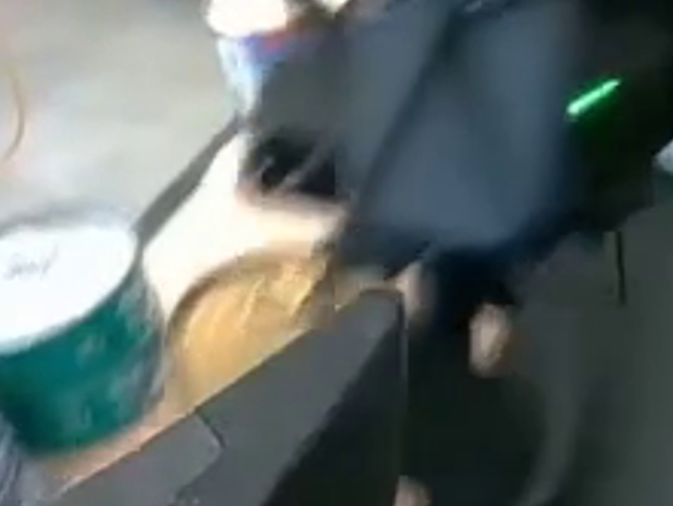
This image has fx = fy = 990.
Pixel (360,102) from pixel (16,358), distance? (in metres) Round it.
Roughly 0.20 m in a straight line.
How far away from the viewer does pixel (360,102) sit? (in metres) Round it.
Estimated at 0.25 m.
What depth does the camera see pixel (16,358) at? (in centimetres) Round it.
That's 39 cm.
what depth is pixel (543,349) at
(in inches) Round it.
I'd estimate 24 in.
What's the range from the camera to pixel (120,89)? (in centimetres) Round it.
Looks like 281 cm.
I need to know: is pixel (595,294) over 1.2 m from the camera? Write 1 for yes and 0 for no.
0
